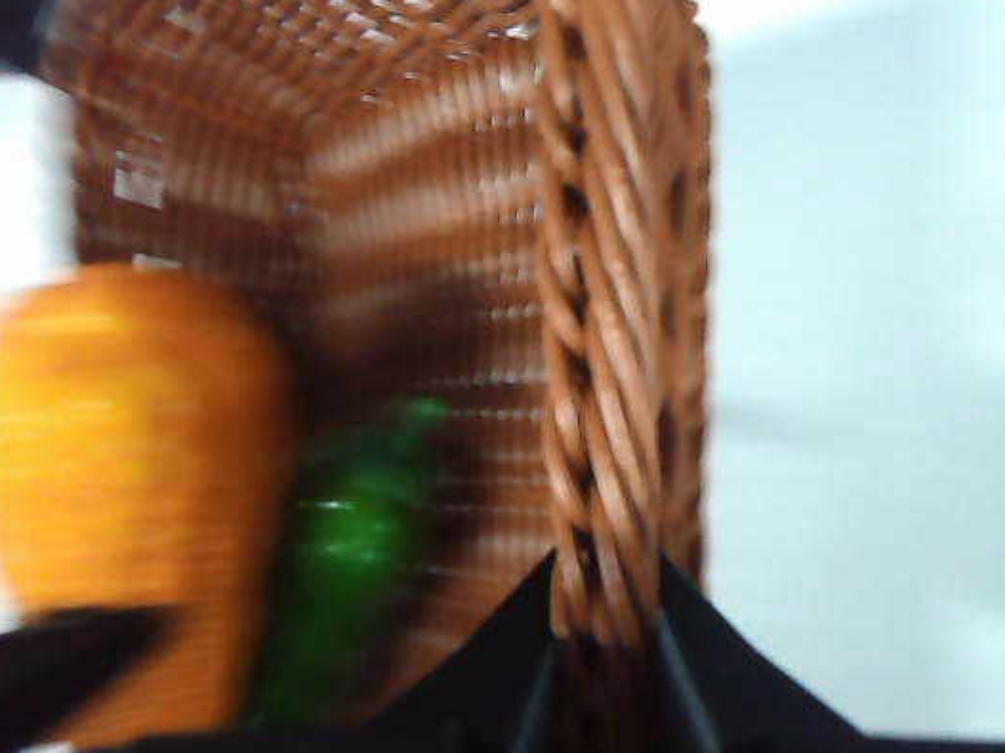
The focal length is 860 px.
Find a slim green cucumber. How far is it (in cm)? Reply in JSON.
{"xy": [344, 559], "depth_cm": 19.6}
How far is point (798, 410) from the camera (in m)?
0.287
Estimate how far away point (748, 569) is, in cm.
28.6
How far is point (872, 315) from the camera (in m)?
0.281
